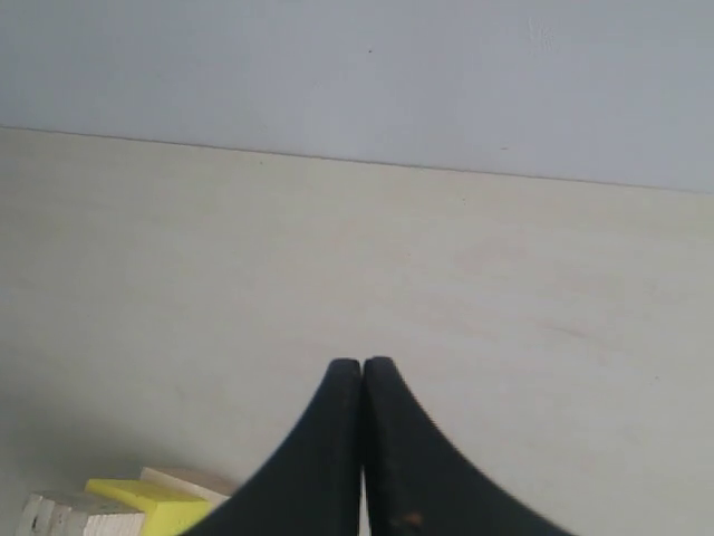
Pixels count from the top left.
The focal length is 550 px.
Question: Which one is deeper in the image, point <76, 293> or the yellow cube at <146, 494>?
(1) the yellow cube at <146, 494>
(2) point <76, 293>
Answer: (2)

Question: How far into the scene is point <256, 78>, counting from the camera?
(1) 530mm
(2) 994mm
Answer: (1)

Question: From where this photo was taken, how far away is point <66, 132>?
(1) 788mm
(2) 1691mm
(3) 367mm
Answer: (1)

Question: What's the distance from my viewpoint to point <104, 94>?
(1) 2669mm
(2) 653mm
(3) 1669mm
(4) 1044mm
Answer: (2)

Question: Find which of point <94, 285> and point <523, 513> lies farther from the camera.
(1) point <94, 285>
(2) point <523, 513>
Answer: (1)

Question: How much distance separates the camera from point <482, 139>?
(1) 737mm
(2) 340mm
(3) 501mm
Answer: (3)

